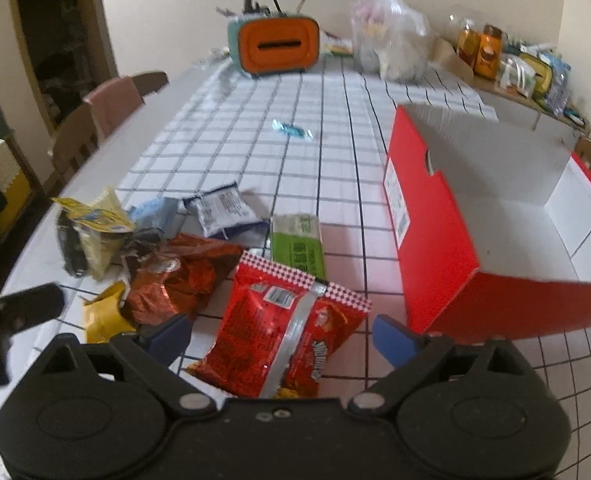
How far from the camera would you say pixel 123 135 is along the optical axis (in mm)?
446

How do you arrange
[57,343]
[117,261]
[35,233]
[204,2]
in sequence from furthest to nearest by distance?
[204,2] > [35,233] > [117,261] > [57,343]

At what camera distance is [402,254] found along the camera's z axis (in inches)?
10.19

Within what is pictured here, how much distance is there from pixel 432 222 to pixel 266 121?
1.117 ft

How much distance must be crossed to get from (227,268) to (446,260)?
16.4 cm

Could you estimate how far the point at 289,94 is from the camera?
526 millimetres

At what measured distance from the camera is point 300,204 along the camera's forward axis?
1.047 feet

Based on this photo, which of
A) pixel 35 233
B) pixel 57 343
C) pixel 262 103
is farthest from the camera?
pixel 262 103

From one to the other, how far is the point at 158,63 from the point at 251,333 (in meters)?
1.195

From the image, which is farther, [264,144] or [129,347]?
[264,144]

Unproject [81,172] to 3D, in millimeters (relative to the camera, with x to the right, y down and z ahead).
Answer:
(-348, -115, 380)

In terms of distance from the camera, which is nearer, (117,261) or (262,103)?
(117,261)

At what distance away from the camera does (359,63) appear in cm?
62.3

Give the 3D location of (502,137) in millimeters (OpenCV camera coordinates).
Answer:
(247, -124, 272)

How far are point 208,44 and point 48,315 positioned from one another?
3.621ft

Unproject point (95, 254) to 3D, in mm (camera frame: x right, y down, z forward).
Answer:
(-184, 13, 227)

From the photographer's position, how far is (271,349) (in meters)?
0.176

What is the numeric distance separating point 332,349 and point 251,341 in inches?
2.11

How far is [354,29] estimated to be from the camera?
22.22 inches

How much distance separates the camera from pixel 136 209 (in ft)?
0.992

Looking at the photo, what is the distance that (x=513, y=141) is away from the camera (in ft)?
0.889

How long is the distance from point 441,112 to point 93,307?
15.24 inches

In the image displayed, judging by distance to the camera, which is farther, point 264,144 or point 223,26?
point 223,26
